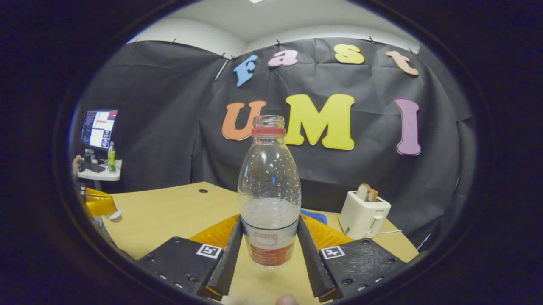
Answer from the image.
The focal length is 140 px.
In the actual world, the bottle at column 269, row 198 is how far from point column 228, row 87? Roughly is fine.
128 centimeters
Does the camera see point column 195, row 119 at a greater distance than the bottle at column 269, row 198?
Yes
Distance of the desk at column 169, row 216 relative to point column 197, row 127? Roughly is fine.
100 centimeters
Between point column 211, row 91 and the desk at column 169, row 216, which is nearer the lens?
The desk at column 169, row 216
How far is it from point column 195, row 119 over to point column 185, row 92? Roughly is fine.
34 centimeters
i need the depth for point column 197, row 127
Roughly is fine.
111 centimeters
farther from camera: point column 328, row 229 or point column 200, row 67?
Point column 200, row 67
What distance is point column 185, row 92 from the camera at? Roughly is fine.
97 centimeters
